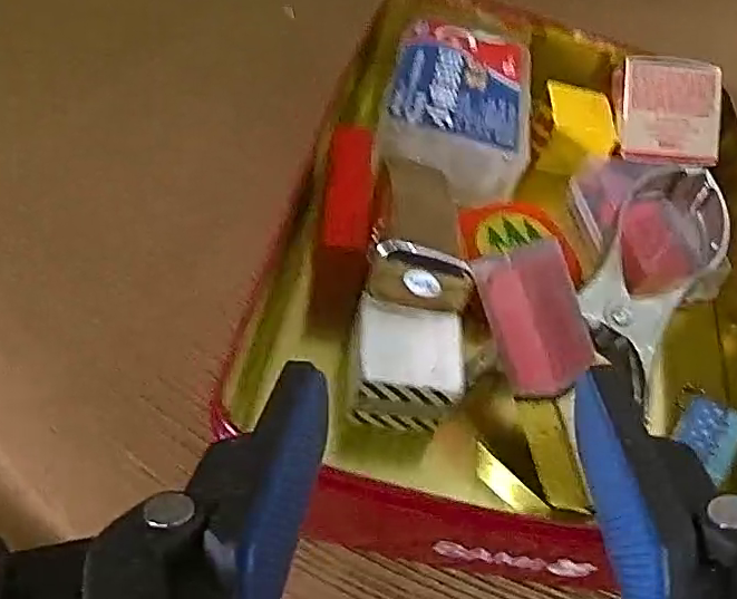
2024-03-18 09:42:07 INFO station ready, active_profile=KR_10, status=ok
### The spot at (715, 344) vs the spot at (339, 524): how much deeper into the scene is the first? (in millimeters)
87

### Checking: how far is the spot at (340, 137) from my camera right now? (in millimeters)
273

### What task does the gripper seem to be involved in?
Picking items from a tray

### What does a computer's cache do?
It keeps frequently used data close at hand so that it can be accessed more quickly.

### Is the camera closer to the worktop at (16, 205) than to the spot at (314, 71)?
Yes.

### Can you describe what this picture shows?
A gripper with blue-padded fingers reaches toward a red-rimmed, gold-coloured tray full of small boxes and other odds and ends on a brown surface.

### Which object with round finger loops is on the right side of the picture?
A pair of scissors

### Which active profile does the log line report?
The active profile is KR_10.

